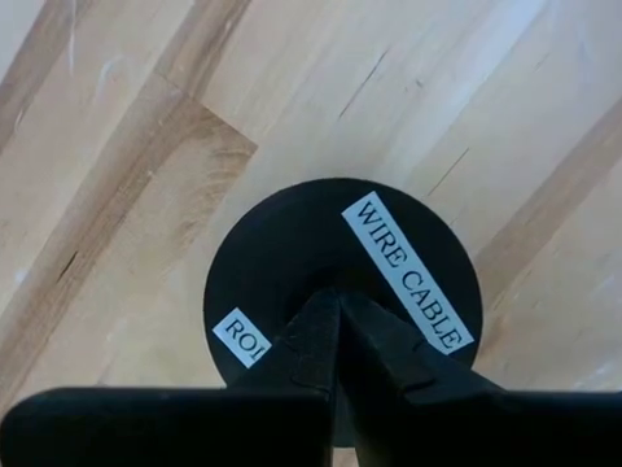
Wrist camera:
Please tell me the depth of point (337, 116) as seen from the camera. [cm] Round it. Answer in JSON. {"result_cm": 13}
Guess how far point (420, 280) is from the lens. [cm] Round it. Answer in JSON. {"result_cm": 10}
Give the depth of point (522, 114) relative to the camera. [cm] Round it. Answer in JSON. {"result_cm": 13}
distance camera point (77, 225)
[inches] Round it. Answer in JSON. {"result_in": 5}
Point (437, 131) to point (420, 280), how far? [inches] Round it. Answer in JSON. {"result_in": 2}
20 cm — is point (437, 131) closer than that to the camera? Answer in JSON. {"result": true}
